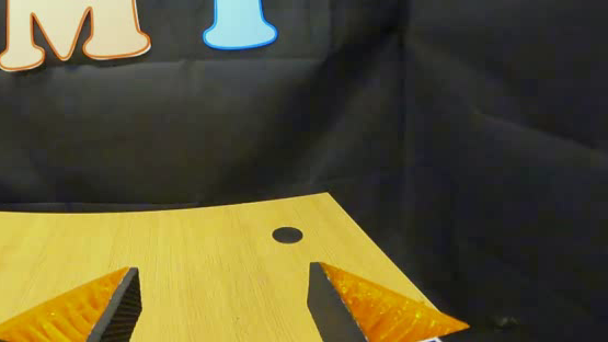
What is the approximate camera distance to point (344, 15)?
2.599 ft

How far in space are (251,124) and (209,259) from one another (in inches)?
15.11

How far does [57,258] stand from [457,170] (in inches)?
33.98

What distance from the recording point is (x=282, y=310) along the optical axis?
459mm

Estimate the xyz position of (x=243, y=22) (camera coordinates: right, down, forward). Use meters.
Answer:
(-0.119, -0.369, 0.723)

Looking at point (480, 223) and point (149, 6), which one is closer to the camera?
point (149, 6)

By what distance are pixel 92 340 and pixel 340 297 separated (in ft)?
0.280

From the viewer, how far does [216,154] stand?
810 mm

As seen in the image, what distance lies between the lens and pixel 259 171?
86.8cm

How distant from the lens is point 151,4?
644 mm

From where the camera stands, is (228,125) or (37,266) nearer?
(37,266)

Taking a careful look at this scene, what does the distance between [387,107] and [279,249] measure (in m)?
0.532

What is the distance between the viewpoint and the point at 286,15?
2.473ft

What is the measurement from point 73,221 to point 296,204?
1.511ft

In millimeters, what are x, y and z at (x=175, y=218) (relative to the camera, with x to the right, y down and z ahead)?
(-246, 109, 672)

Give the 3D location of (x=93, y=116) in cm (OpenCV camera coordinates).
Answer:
(-45.2, -13.2, 68.0)

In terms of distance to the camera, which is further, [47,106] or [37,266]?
[47,106]

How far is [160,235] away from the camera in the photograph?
0.610 meters

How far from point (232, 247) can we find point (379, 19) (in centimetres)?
69.1

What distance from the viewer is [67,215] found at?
0.623 m

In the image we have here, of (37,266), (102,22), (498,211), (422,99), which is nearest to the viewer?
(37,266)

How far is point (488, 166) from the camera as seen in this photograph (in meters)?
0.738

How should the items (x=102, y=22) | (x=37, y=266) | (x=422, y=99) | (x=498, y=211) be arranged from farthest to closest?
(x=422, y=99) → (x=498, y=211) → (x=102, y=22) → (x=37, y=266)
